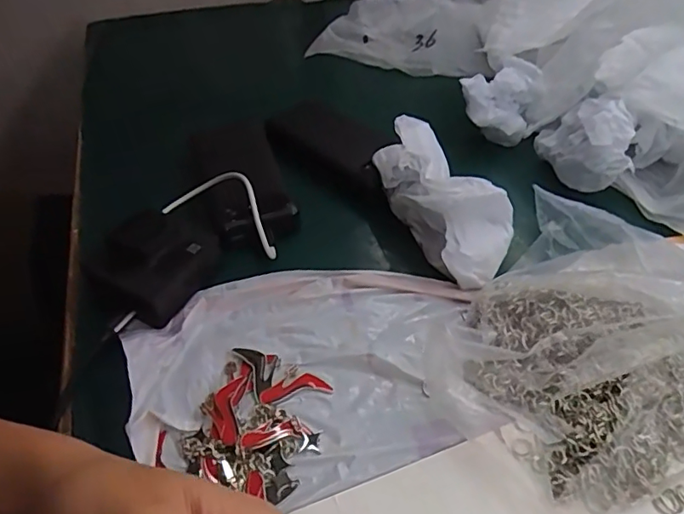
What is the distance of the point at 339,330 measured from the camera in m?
0.378

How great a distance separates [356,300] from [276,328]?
63 millimetres

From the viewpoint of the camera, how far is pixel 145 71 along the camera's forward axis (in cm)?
93.1

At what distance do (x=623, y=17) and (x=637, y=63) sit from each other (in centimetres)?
5.8

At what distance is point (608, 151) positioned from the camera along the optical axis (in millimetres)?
435

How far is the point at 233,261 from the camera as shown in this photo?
16.36 inches

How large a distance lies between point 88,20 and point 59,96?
0.182 m

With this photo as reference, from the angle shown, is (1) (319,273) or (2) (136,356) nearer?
(2) (136,356)

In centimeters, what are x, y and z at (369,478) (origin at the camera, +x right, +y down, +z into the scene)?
(1.6, 12.9, 30.8)

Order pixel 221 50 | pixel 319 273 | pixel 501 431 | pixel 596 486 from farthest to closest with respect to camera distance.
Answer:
1. pixel 221 50
2. pixel 319 273
3. pixel 501 431
4. pixel 596 486

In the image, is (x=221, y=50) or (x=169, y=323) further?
(x=221, y=50)

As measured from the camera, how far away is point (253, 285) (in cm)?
40.6

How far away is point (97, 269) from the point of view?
14.84 inches

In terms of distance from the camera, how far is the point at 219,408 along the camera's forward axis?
331 millimetres

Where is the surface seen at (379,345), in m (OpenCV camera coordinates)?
(0.026, 0.062, 0.371)

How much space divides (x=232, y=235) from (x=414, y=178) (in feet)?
0.519

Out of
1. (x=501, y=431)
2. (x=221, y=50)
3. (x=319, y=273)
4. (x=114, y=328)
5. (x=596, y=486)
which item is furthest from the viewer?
(x=221, y=50)

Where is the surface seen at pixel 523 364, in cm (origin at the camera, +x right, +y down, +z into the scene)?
(11.8, 7.0, 34.2)

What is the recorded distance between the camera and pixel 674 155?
19.82 inches

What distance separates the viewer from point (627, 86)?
448 millimetres

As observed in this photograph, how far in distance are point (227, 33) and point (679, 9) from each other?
65.2 cm

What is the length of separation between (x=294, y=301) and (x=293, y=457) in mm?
117

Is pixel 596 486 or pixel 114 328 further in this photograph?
pixel 114 328
